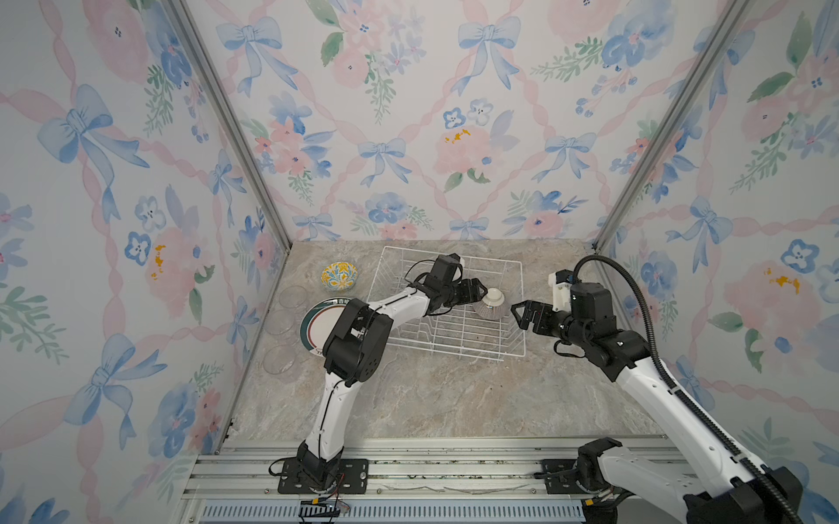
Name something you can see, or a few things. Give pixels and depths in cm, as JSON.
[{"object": "clear glass", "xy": [292, 297], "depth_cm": 106.3}, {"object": "clear glass", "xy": [446, 348], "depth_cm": 87.2}]
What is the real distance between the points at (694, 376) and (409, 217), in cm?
93.9
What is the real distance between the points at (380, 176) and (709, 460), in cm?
98.2
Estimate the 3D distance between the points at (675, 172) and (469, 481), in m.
0.968
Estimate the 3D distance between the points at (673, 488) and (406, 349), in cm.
64.4
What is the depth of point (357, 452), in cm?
92.8
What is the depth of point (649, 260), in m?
0.996
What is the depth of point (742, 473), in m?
0.396
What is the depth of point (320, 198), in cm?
110.9
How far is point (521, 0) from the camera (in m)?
0.715
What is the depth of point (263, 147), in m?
0.964
